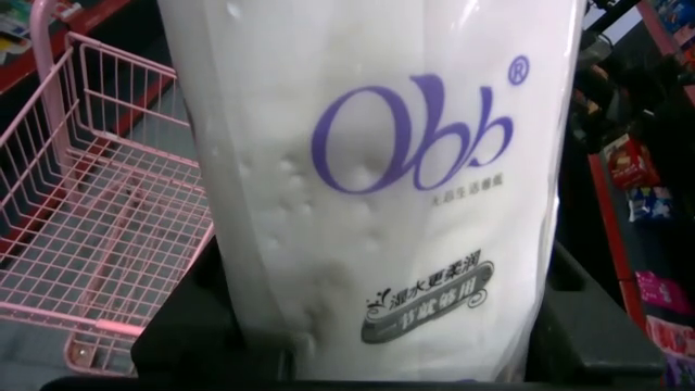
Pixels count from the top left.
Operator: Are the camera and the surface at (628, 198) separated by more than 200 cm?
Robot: No.
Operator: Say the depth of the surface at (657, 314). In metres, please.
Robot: 0.974 m.
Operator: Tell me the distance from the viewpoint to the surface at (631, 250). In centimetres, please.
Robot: 109.0 cm.
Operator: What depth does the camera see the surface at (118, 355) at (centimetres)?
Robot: 94.9 cm.
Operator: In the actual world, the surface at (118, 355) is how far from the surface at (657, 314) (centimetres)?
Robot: 147.0 cm.
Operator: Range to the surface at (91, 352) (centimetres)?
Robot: 94.4 cm.
